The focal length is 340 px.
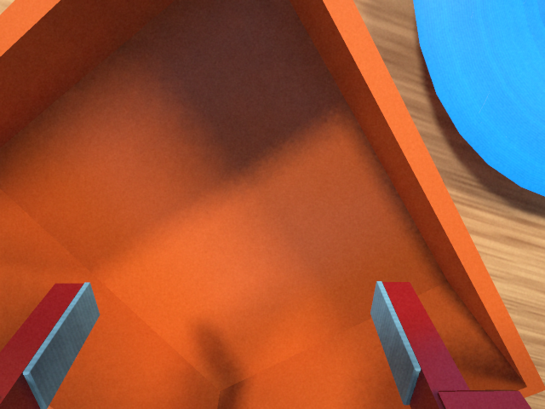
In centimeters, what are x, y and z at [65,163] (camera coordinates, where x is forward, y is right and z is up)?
(15.5, -9.3, 1.9)

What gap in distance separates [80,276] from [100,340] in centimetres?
3.3

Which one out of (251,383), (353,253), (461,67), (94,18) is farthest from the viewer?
(251,383)

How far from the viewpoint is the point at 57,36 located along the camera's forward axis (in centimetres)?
8.9

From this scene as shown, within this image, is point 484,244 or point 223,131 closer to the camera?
point 223,131

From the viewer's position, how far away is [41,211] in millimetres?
165

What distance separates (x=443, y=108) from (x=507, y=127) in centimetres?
2.5

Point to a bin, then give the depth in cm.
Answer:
[229, 206], 16.4 cm

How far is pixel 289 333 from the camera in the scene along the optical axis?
19.8 cm

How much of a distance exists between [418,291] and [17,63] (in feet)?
0.633

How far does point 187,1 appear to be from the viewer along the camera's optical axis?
0.422 ft

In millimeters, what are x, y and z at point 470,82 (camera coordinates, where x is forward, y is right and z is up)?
(131, 75, 46)

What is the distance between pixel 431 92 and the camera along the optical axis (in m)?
0.146

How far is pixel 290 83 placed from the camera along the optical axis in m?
0.141

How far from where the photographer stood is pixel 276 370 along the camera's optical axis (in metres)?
0.204

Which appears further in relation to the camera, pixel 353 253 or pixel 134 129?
pixel 353 253

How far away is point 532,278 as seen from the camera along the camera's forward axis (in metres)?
0.186

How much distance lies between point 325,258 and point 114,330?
0.113 meters
